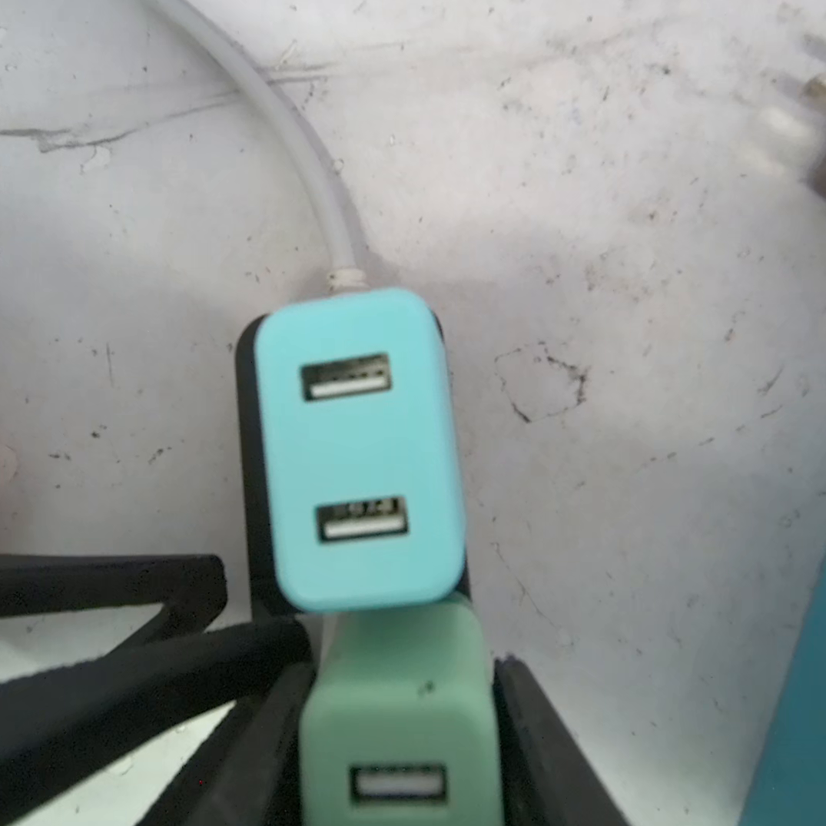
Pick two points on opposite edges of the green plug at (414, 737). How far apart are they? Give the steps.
Physical size ≈ 2.5 cm
Opposite edges: (299, 744), (498, 733)
Size in the image = √((498 - 299)² + (744 - 733)²) = 199 px
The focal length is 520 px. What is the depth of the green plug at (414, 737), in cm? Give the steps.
Distance from the camera = focal length · physical size / size in the image = 520 · 2.5 / 199 = 6.5 cm
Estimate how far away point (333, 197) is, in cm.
15.0
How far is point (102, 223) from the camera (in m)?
0.16
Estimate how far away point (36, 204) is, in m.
0.16
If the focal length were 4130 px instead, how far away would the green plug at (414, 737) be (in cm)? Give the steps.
Distance from the camera = focal length · physical size / size in the image = 4130 · 2.5 / 199 = 51.9 cm
